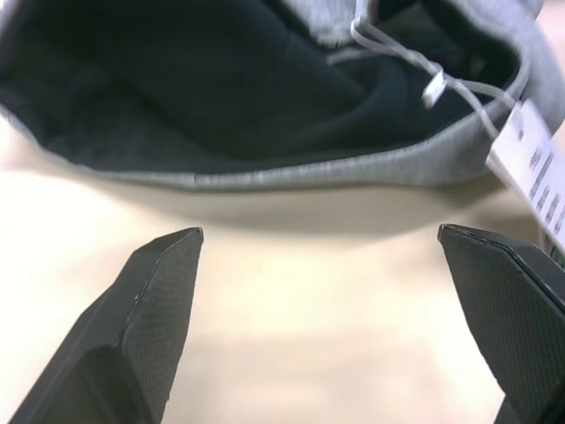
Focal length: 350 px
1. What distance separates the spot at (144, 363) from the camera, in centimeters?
About 6.2 centimeters from the camera.
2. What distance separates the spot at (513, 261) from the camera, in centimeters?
About 6.9 centimeters from the camera.
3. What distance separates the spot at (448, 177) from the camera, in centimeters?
About 16.1 centimeters from the camera.
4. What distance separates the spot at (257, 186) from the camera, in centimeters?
About 16.8 centimeters from the camera.
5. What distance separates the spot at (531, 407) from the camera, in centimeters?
About 6.4 centimeters from the camera.
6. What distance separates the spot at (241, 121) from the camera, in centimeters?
About 16.9 centimeters from the camera.
